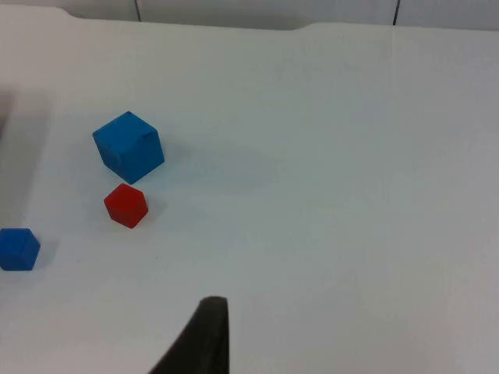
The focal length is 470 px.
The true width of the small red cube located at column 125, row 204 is 4.1 cm.
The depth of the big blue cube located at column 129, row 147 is 48.9 cm.
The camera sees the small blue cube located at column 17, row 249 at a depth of 43.8 cm.
